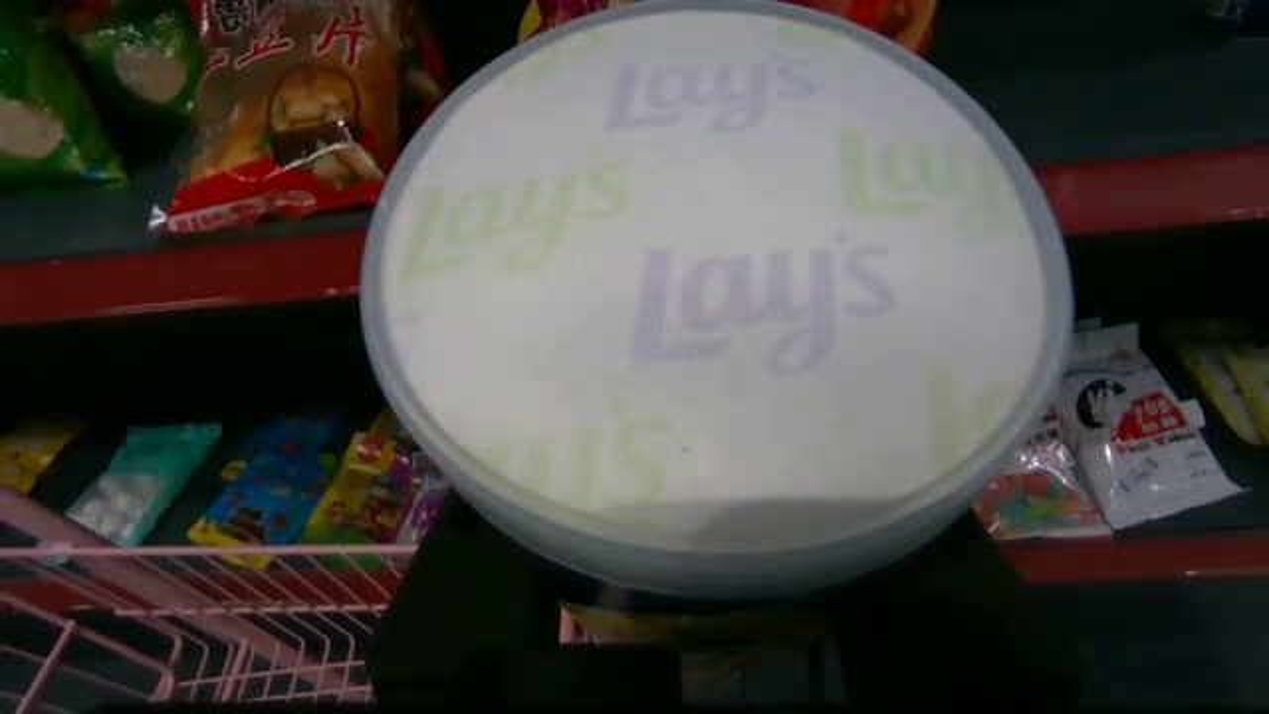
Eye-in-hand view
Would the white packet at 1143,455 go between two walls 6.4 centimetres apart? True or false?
false
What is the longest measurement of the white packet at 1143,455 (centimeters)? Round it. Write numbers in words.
twenty-two centimetres
